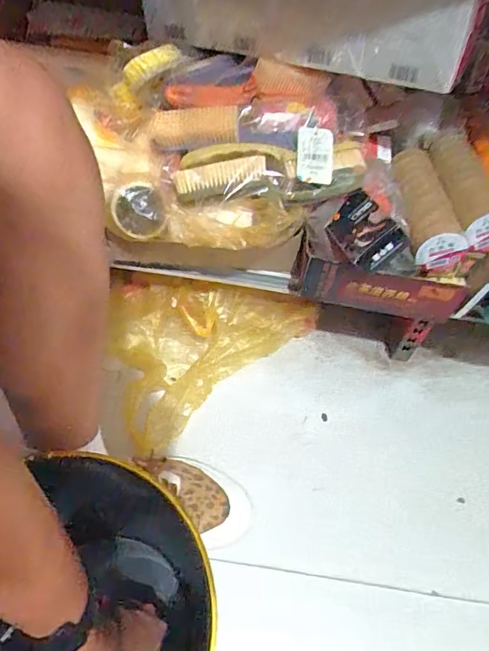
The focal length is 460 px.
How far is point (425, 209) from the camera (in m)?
0.55
